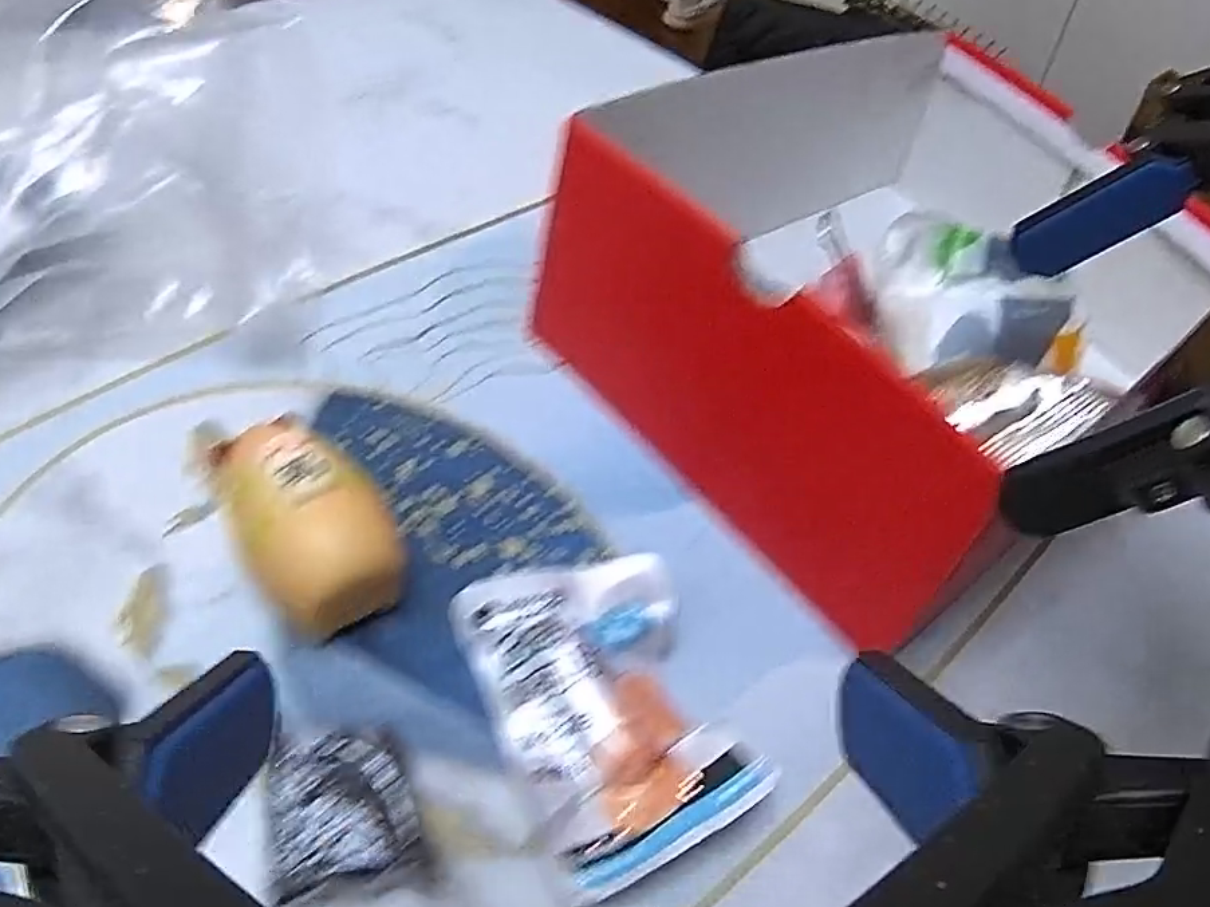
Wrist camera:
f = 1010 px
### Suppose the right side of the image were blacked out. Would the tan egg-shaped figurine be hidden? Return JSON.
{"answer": "no"}

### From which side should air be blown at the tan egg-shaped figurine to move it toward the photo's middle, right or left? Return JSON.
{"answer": "left"}

